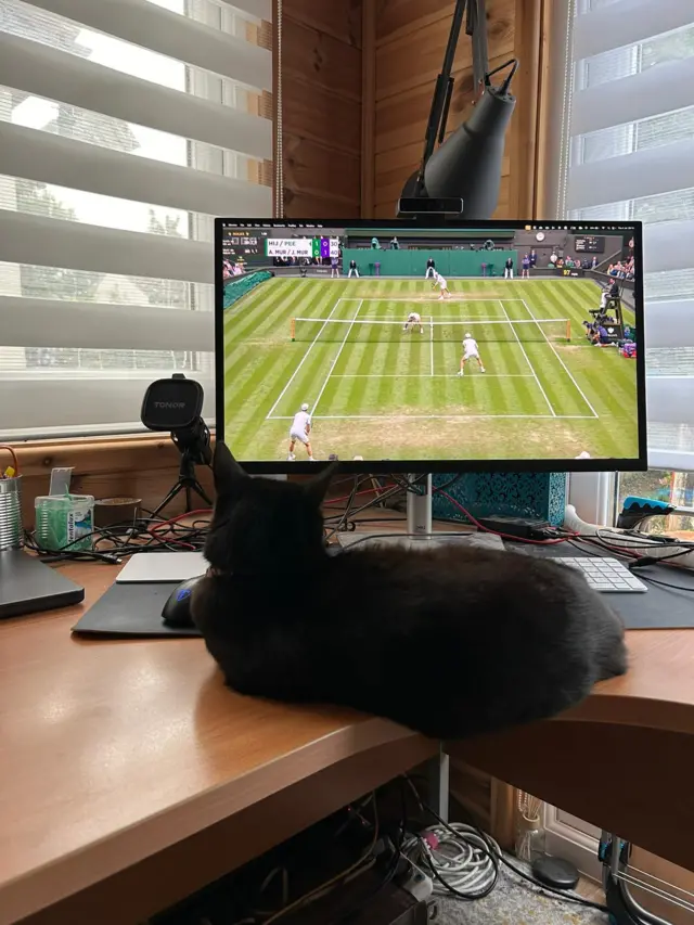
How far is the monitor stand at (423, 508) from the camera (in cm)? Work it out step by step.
Edge pixels: (336, 537), (500, 537)
True size ≈ 28.2 cm
Size in the image = 500 − 336 = 164 px
Focal length ≈ 650 px
Depth = focal length × true size / size in the image = 650 × 28.2 / 164 = 111.8 cm
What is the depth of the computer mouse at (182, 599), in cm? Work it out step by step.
Edge pixels: (186, 580), (177, 629)
True size ≈ 5.8 cm
Size in the image = √((186 − 177)² + (629 − 580)²) = 50 px
Depth = focal length × true size / size in the image = 650 × 5.8 / 50 = 75.4 cm
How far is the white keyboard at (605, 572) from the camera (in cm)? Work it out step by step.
Edge pixels: (550, 558), (647, 591)
True size ≈ 14.5 cm
Size in the image = √((647 − 550)² + (591 − 558)²) = 102 px
Depth = focal length × true size / size in the image = 650 × 14.5 / 102 = 92.4 cm
